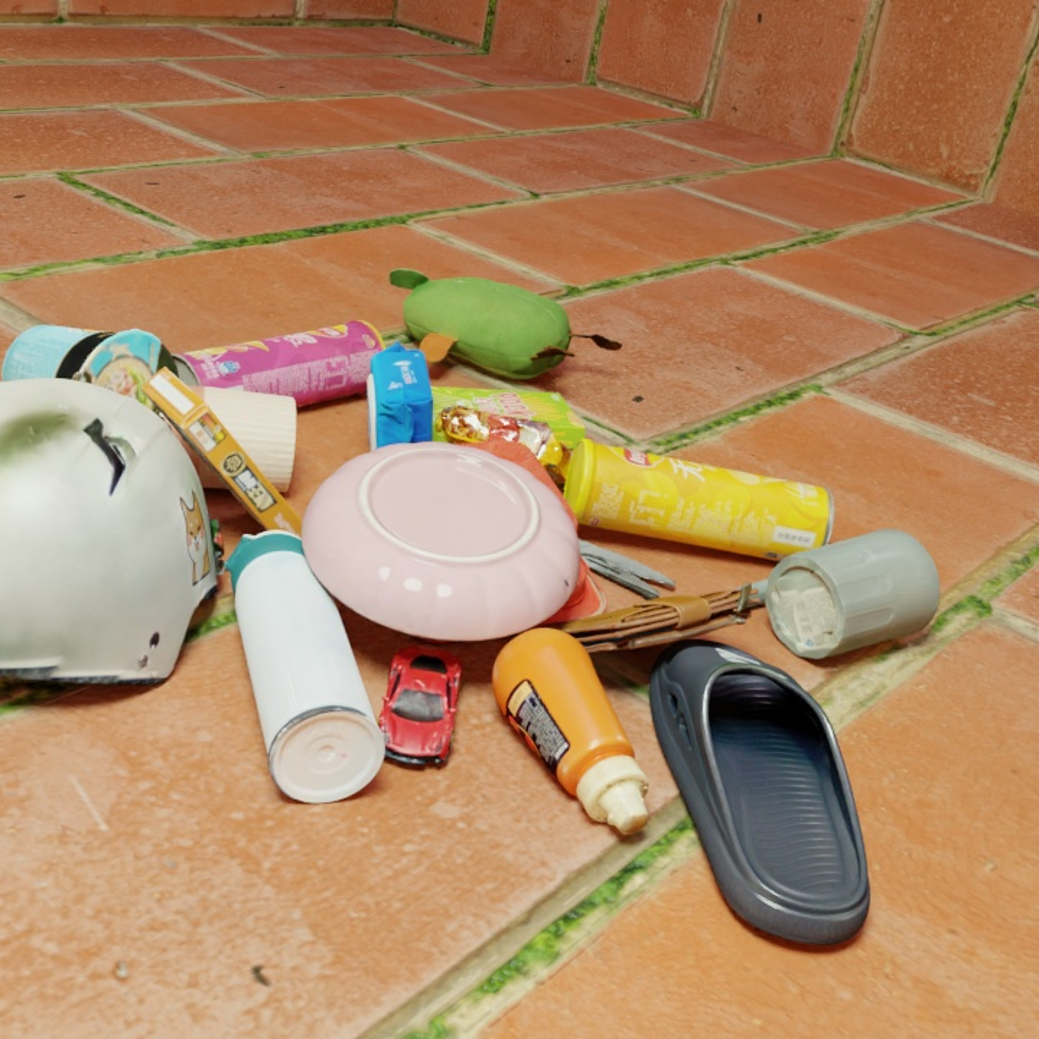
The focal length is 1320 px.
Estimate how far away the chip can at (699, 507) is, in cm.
109.0
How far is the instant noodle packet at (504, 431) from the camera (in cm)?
114.2
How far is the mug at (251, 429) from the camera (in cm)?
108.3
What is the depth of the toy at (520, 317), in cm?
139.5
